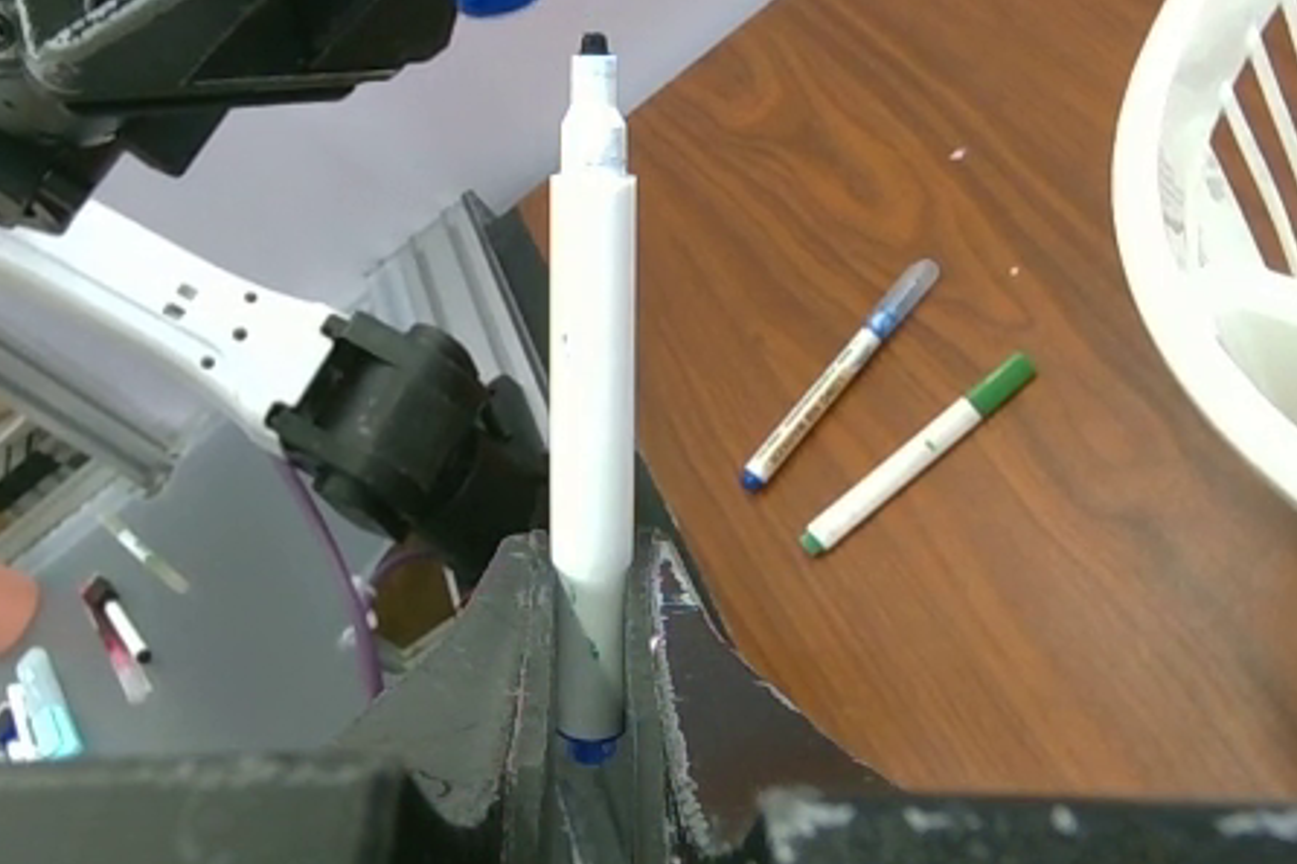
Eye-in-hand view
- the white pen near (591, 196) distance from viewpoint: 12 centimetres
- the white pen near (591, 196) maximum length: 8 centimetres
